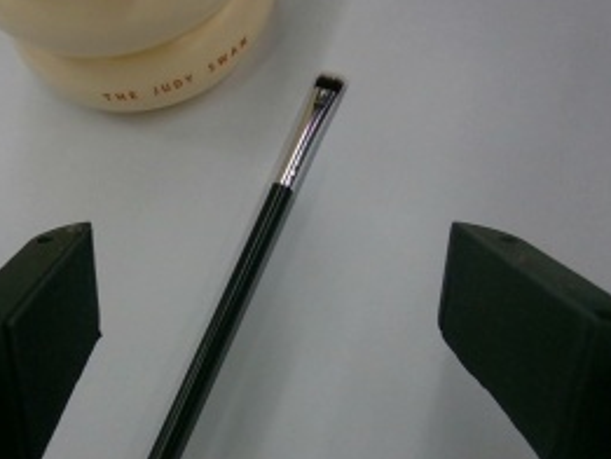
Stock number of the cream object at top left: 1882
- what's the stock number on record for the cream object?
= 1882
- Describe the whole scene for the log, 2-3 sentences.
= A thin brush with a black handle, silver ferrule and short dark bristles lies diagonally on a plain pale surface. A cream rounded object with reddish lettering is partly visible at the top left. Two dark gripper jaws stick in from the left and right edges, with the brush between them.
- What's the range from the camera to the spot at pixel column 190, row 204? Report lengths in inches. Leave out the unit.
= 7.0
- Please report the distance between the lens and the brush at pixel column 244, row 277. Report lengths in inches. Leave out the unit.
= 6.6
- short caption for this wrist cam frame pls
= Slim makeup brush between gripper jaws
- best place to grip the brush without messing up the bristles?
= By its black handle
